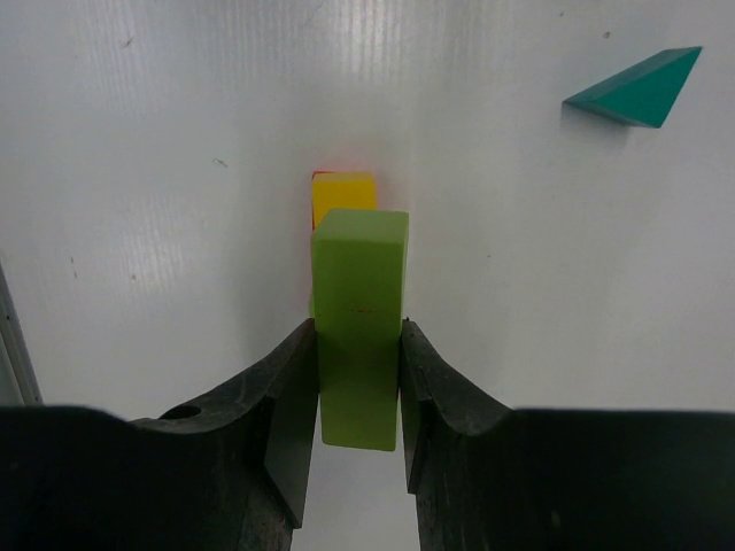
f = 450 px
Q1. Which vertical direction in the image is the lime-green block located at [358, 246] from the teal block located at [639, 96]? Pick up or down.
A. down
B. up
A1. A

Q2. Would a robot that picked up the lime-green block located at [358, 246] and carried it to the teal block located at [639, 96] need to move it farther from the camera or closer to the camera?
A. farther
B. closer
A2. A

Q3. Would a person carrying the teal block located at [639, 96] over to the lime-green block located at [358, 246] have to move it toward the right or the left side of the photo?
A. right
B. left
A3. B

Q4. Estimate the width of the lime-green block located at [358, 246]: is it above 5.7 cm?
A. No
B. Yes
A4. A

